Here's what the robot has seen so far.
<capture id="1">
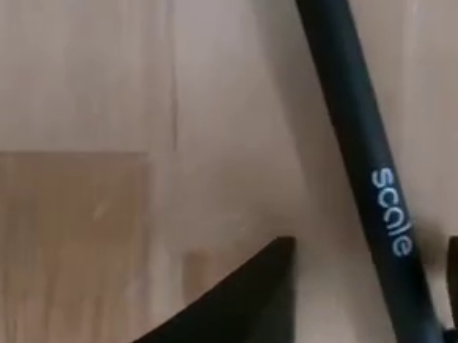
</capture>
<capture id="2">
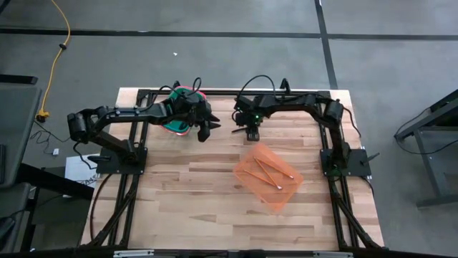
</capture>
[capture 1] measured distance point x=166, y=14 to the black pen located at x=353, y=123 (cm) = 4.1
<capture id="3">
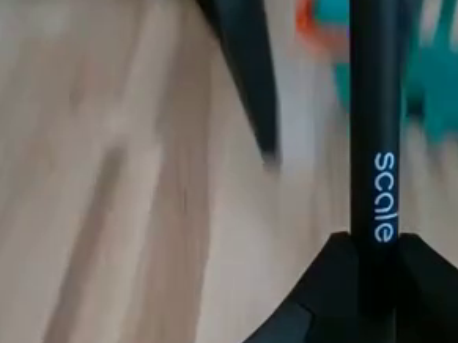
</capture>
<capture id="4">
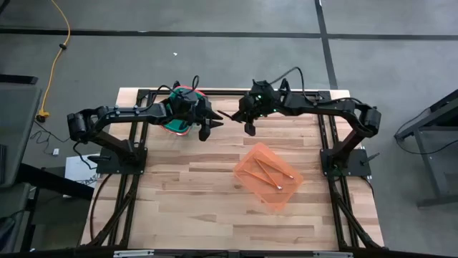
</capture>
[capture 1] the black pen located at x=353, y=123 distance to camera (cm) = 9.4
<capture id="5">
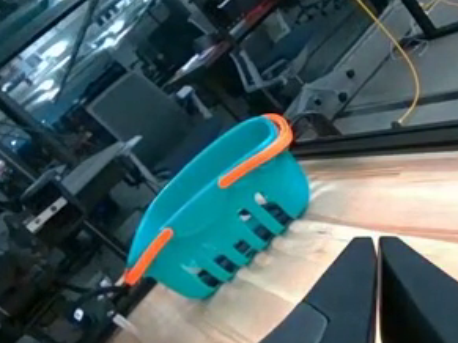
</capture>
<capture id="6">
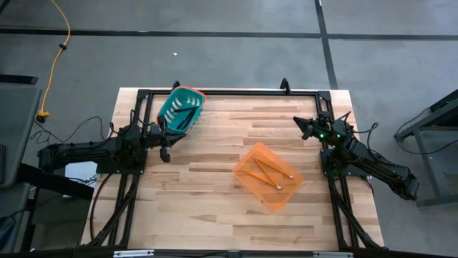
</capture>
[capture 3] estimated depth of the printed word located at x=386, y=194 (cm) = 9.3
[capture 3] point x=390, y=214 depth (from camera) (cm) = 9.4
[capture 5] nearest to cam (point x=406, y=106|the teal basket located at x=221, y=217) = teal basket located at x=221, y=217
